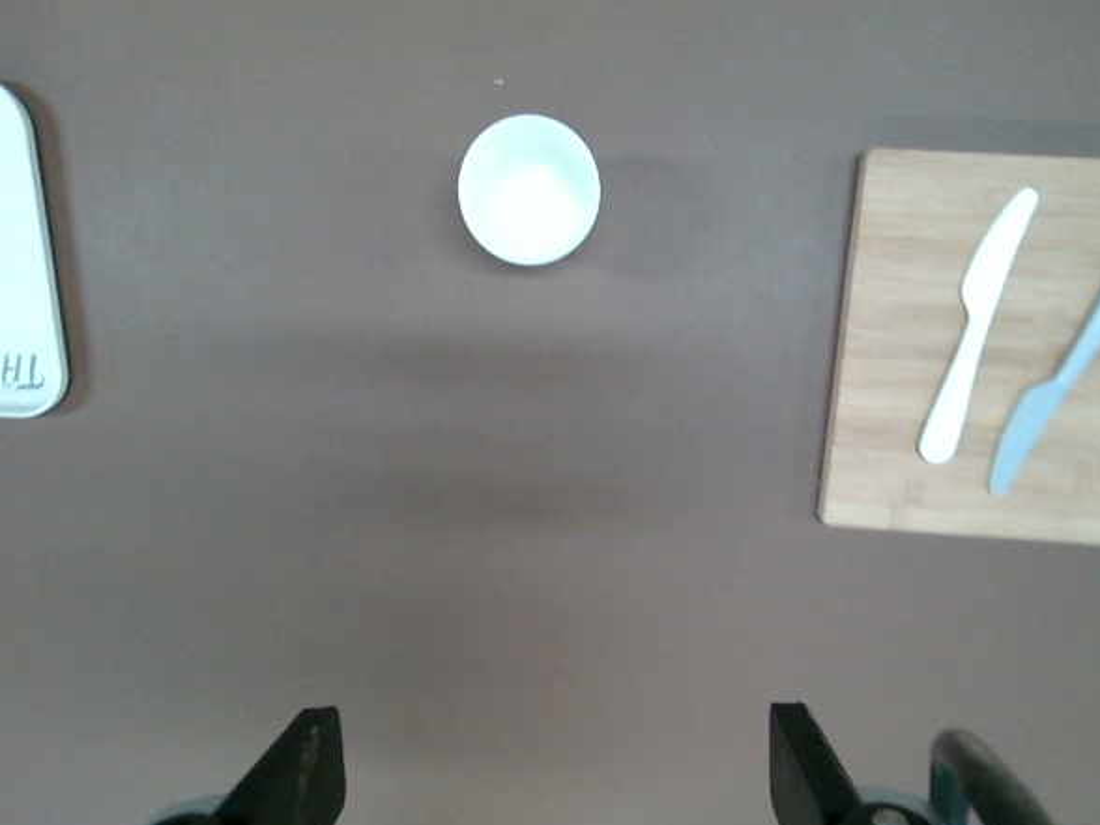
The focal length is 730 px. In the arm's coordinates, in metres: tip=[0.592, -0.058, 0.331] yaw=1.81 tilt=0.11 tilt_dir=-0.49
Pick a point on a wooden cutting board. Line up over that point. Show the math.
Wooden cutting board: at (1018, 358)
Where the gripper would land: (617, 443)
Gap right in the picture: about 0.255 m
Gap up in the picture: about 0.056 m
Picture right, in the arm's axes = (cos(yaw), sin(yaw)) = (cos(1.81), sin(1.81)) = (-0.237, 0.972)
Picture up, in the arm's axes = (-sin(yaw), cos(yaw)) = (-0.972, -0.237)
Move = gap right * picture right + gap up * picture up = 0.255 * (-0.237, 0.972) + 0.056 * (-0.972, -0.237) = (-0.115, 0.235) m
Goal = tip + move = (0.592, -0.058) + (-0.115, 0.235) = (0.477, 0.177) m
Distance to move = sqrt((-0.115)^2 + 0.235^2) = 0.262 m
Lined up before the move (within 0.02 m)? 0.262 >= 0.02, so no
